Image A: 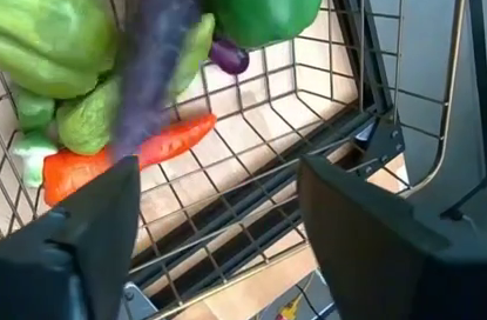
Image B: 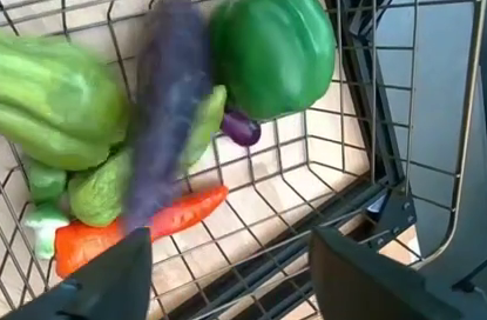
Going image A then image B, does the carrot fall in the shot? yes
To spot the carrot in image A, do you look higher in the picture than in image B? yes
